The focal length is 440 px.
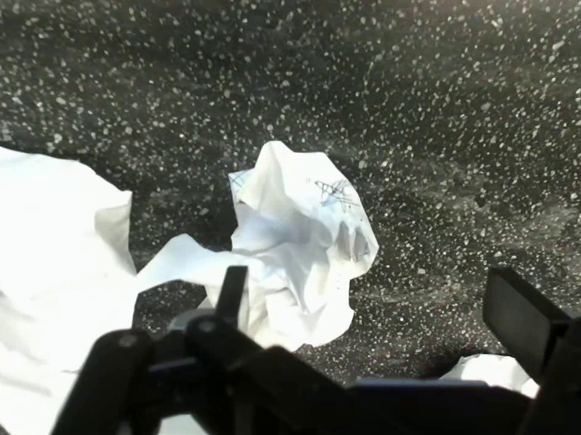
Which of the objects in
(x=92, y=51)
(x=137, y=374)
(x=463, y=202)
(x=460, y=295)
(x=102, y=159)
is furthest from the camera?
(x=460, y=295)

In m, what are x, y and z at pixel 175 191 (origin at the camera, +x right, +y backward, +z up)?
(-0.060, -0.229, 0.014)

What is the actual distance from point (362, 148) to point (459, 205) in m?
0.068

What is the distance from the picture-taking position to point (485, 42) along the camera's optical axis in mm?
204

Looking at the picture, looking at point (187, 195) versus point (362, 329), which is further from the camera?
point (362, 329)

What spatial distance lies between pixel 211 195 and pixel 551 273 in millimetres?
216

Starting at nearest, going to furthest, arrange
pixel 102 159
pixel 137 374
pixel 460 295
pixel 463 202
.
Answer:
pixel 137 374, pixel 102 159, pixel 463 202, pixel 460 295

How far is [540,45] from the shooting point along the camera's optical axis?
8.17 inches

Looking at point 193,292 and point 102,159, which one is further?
point 193,292

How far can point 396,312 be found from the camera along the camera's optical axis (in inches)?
11.33

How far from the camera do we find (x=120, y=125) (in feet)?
0.684

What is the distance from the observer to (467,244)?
0.264m

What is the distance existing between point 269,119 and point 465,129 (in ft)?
0.326

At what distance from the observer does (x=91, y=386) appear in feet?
0.283

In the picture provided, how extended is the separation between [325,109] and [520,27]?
0.094 metres

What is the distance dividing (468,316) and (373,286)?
0.073 m

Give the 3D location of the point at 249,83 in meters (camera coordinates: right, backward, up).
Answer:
(-0.019, -0.204, 0.062)

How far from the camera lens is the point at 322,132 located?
22.0 centimetres

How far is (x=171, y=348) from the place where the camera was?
10.7cm

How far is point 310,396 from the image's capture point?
0.081m

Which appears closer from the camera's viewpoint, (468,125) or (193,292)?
(468,125)

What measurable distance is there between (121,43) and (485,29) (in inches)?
6.33

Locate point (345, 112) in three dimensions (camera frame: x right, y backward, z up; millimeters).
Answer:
(27, -216, 51)
